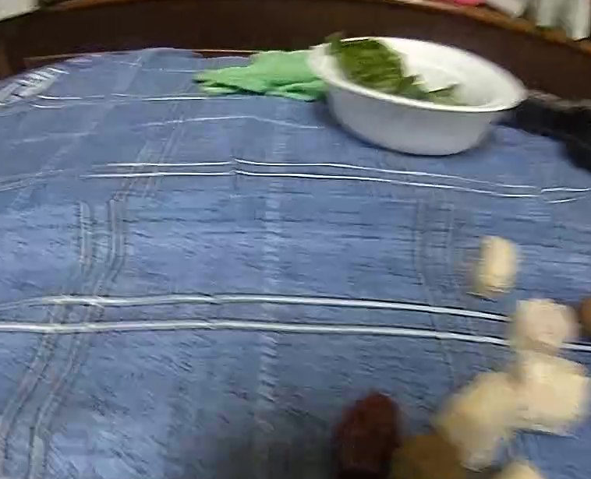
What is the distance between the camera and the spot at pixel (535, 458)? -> Around 13.2 centimeters.
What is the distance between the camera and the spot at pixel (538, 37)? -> Around 59.9 centimeters.
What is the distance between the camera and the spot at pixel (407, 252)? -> Around 21.9 centimeters.
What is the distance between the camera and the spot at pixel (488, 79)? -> Around 33.7 centimeters.
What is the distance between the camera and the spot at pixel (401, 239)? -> Around 22.7 centimeters.
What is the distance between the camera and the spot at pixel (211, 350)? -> Around 16.4 centimeters.
